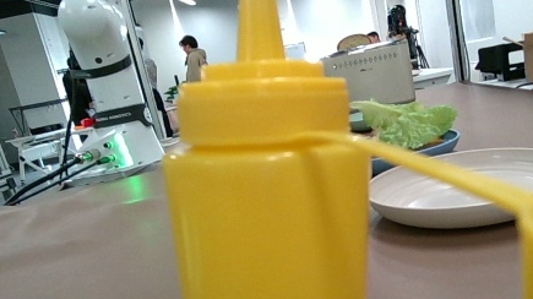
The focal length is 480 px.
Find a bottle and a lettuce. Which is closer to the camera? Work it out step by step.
Bottle: pixel (270, 211), depth ~ 8.6 cm
Lettuce: pixel (408, 125), depth ~ 67.7 cm
Comparison: 8.6 < 67.7
Closer: bottle
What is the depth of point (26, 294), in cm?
43.5
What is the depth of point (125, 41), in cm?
107.3
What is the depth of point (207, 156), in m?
0.09
